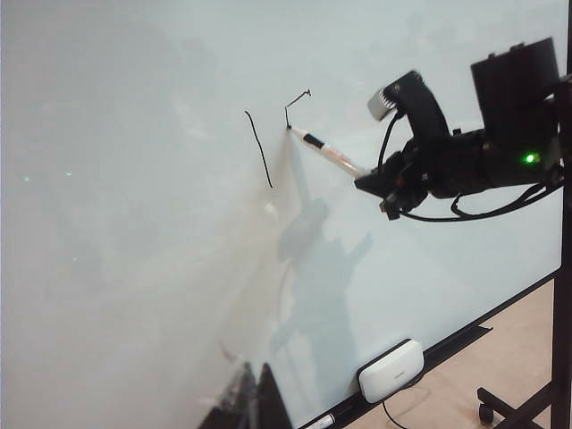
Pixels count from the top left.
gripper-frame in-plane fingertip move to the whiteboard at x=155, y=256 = 16.0 cm to the left, 20.1 cm down
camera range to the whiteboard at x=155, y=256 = 48.8 cm
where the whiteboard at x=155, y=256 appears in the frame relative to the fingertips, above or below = above
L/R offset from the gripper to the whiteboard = 16.0 cm to the left
